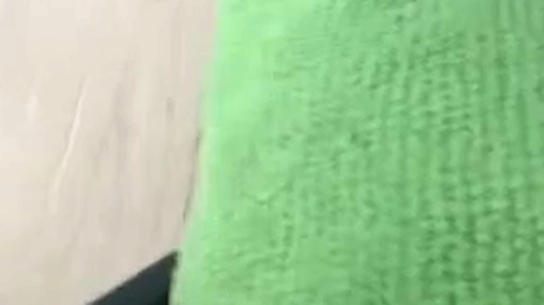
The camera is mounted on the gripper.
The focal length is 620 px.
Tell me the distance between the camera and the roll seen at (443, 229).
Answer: 7.4 centimetres
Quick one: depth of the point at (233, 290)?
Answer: 7.9 centimetres
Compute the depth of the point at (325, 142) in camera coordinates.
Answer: 8.3 centimetres
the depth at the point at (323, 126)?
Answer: 8.4 centimetres
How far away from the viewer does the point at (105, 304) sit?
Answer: 8.4 centimetres
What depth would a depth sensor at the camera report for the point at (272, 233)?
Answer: 8.0 centimetres
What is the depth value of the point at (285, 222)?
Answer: 8.0 centimetres
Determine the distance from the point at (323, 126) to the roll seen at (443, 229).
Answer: 2.1 centimetres
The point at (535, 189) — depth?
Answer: 7.5 centimetres
